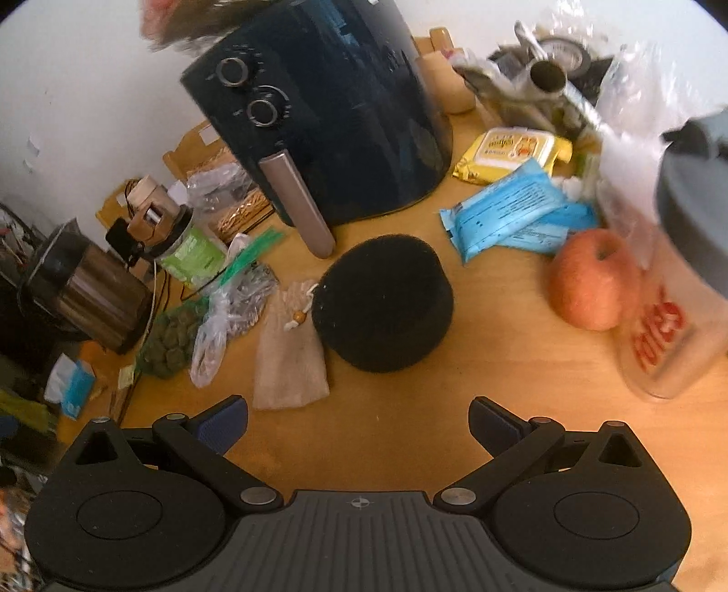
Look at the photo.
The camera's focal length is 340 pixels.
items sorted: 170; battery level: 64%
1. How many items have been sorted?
170 items
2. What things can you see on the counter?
Air fryer, round black object, small pouch, apple, yellow and blue packets, plastic bags, jar, kettle, clear container.
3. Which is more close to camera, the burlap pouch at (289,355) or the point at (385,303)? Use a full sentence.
Out of the burlap pouch at (289,355) and the point at (385,303), closest to the camera is the point at (385,303).
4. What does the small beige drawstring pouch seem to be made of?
Thin woven fabric
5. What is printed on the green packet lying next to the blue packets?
That packet is yellow, not green.
